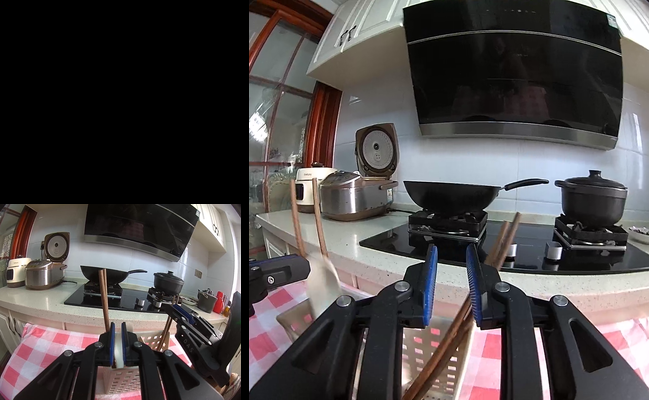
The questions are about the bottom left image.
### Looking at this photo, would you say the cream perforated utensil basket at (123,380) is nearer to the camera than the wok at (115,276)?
Yep

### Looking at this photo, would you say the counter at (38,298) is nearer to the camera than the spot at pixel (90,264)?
Yep

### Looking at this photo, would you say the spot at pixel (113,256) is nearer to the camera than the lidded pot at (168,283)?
Nope

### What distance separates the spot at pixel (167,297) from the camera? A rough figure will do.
61 cm

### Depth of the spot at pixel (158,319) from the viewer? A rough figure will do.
39 cm

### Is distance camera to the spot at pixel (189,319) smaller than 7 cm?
Nope

